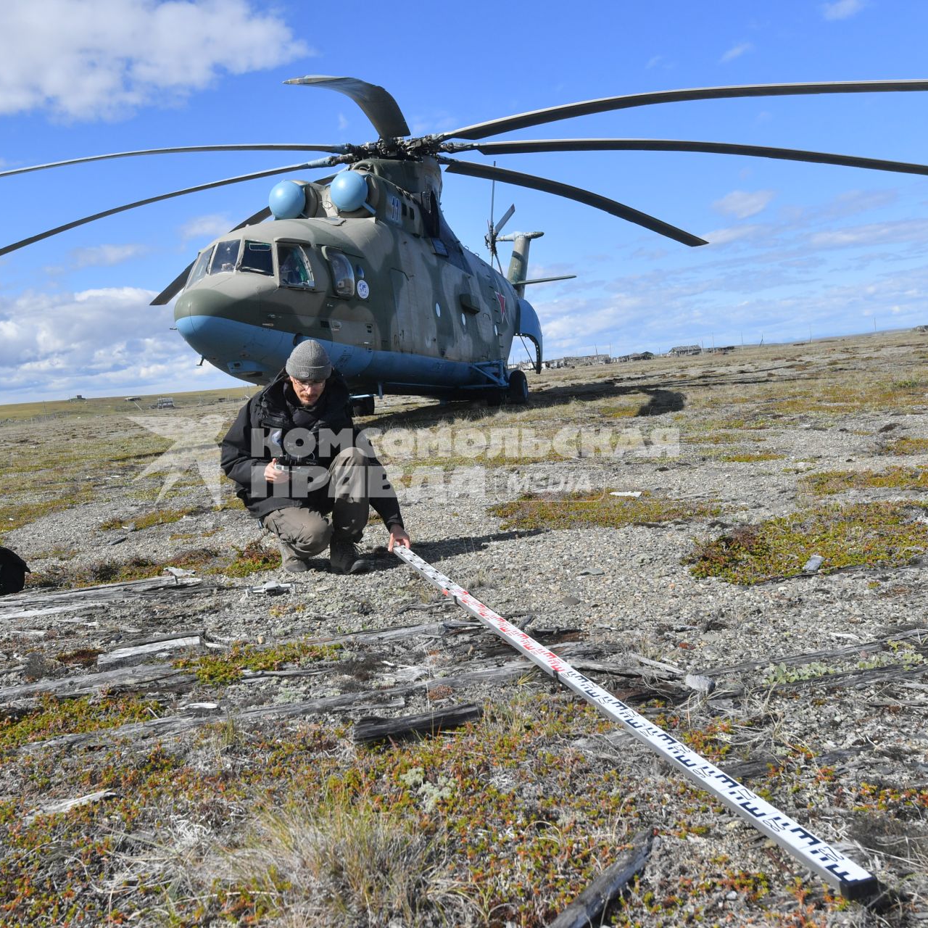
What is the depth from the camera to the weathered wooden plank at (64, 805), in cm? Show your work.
Edge pixels: (22, 820), (115, 791)
Actual size across the view ≈ 37.5 cm
Size in pixels = √((115 − 22)² + (820 − 791)²) = 97 px
Focal length ≈ 710 px
Depth = focal length × actual size / size in pixels = 710 × 37.5 / 97 = 274.5 cm
